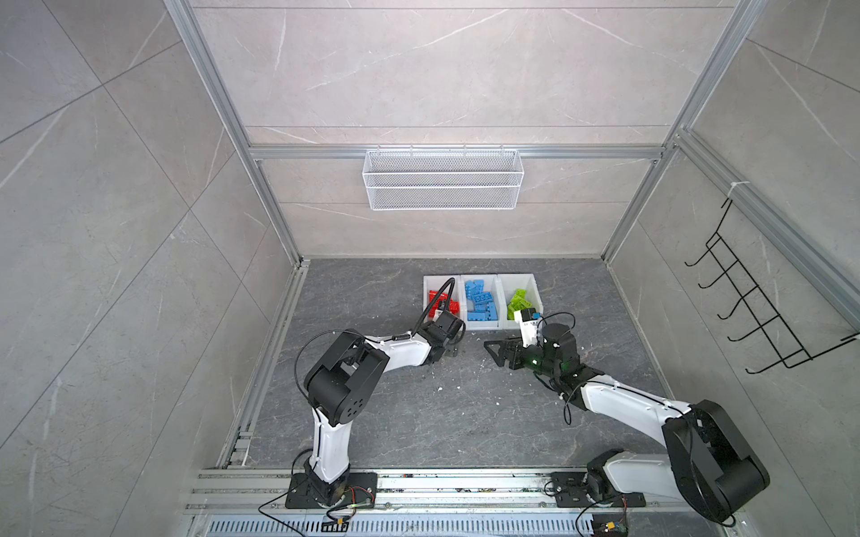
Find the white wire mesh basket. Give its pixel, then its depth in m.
(464, 172), 0.939 m
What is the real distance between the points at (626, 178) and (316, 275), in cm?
108.2
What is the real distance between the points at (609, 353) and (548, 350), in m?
0.405
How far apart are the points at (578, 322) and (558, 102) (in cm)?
64.7
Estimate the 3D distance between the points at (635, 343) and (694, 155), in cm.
54.0
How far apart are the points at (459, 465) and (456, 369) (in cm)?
24.8
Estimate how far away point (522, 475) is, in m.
0.786
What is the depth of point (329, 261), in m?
1.224
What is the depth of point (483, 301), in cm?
107.5
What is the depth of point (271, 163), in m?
0.984
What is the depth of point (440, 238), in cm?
119.8
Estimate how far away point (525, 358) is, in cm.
77.0
